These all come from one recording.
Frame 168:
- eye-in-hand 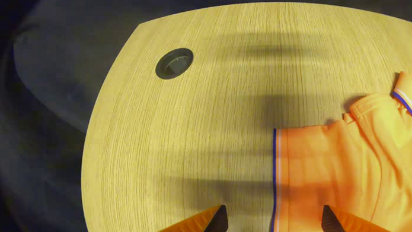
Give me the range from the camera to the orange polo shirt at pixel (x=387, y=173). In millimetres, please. 112 millimetres.
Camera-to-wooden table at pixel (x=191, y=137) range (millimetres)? Somewhere near 210 millimetres.
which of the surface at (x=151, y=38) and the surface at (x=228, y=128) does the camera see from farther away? The surface at (x=151, y=38) is the farther one.
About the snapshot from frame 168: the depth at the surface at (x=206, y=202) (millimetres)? It's roughly 178 millimetres from the lens.
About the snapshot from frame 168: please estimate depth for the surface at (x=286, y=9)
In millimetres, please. It's roughly 250 millimetres from the lens.
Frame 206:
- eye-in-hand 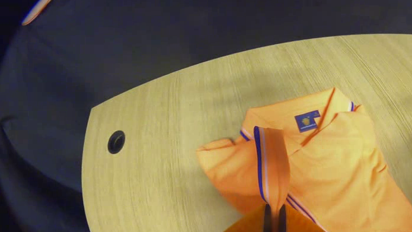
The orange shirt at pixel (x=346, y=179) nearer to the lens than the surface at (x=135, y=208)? Yes.
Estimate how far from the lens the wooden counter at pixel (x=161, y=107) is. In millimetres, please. Depth: 401 millimetres.
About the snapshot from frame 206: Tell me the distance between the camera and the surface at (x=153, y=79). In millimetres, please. 466 millimetres.
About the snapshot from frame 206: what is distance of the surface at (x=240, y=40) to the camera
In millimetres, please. It's 365 millimetres away.
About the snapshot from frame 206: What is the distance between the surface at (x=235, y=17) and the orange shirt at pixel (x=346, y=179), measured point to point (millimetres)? The distance is about 359 millimetres.
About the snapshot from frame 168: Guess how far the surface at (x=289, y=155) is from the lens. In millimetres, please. It's roughly 164 millimetres from the lens.
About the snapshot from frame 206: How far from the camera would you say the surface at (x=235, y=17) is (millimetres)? 308 millimetres from the camera.
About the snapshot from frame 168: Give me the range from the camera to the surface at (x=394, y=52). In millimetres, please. Its depth is about 154 millimetres.
